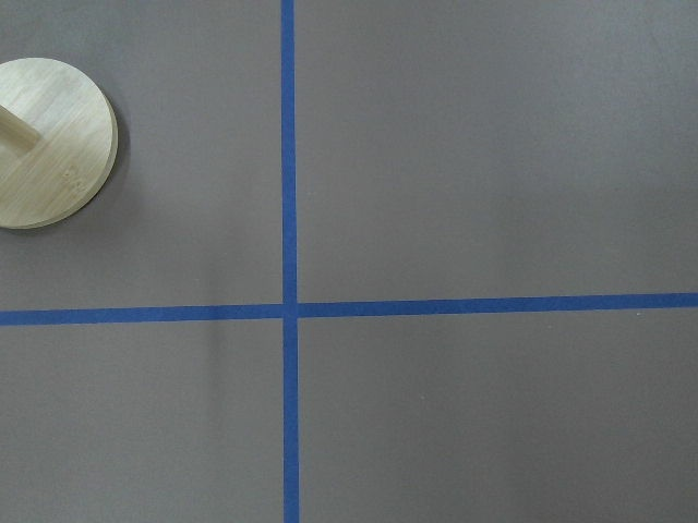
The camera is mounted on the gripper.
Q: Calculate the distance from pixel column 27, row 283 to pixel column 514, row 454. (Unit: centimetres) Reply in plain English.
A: Estimated: 36 centimeters.
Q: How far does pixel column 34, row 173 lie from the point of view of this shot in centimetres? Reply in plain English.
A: Somewhere near 35 centimeters.
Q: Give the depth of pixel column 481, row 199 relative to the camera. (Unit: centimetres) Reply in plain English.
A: It's roughly 36 centimeters from the lens.
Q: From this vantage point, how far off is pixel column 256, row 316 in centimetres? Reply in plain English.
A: Maybe 35 centimeters.
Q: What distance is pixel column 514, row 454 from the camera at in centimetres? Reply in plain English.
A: It's 34 centimeters away.
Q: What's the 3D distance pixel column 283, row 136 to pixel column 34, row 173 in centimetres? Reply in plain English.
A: Around 18 centimeters, point to point.
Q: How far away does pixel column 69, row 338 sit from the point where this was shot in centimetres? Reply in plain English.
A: It's about 35 centimeters away.
